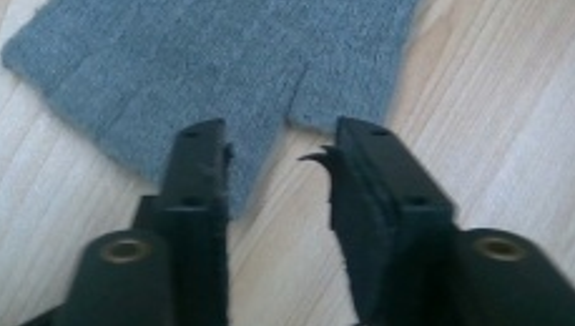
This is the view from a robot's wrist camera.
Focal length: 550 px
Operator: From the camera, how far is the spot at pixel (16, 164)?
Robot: 16.7 cm
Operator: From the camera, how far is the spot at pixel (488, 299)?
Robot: 6.7 cm
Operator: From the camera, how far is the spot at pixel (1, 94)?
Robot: 17.1 cm
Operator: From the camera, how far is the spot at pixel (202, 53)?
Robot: 17.6 cm
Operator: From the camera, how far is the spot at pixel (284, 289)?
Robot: 16.7 cm
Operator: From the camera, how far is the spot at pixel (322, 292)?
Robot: 16.7 cm
